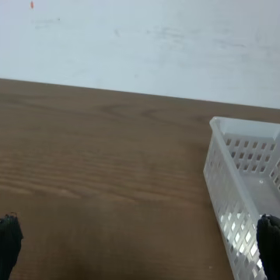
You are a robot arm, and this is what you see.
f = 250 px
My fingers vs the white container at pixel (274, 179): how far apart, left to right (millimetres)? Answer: My estimate is 204 millimetres to the right.
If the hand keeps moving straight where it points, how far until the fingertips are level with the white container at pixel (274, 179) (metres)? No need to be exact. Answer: 0.24 metres in the pointing direction.
